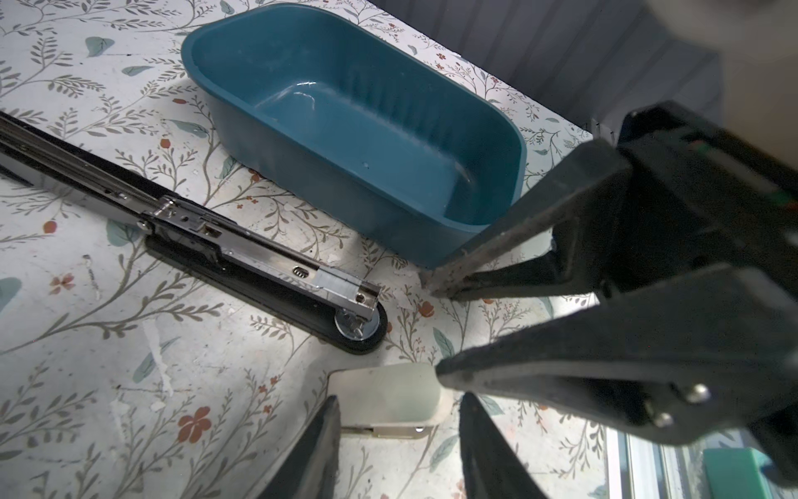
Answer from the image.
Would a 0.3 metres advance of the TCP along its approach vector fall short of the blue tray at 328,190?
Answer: no
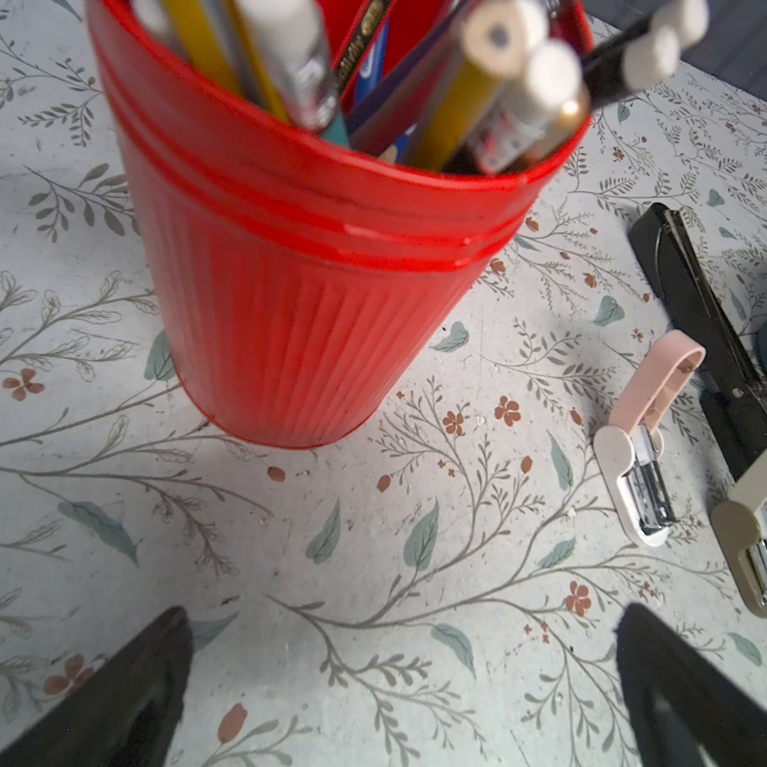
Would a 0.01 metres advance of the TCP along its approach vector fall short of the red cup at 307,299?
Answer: yes
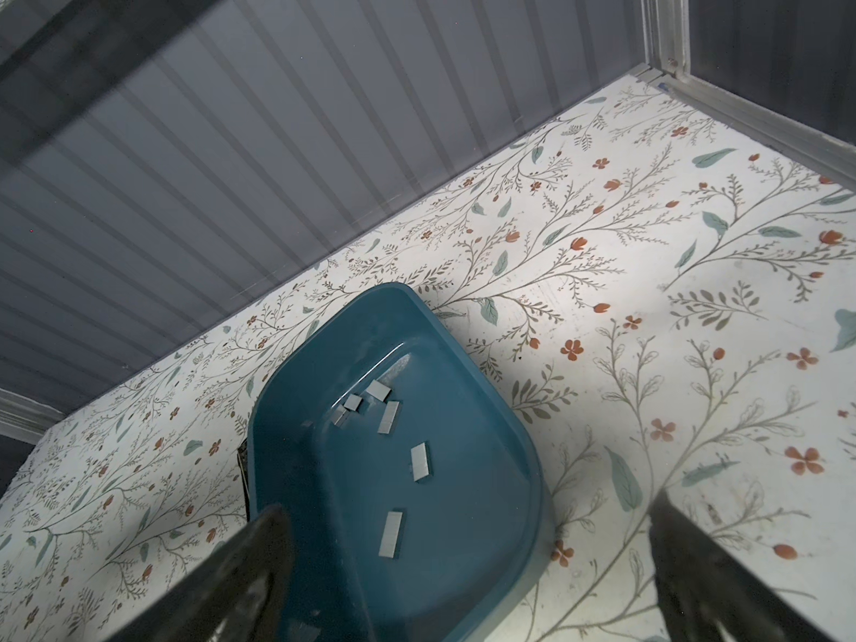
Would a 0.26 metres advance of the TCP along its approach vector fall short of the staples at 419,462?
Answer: no
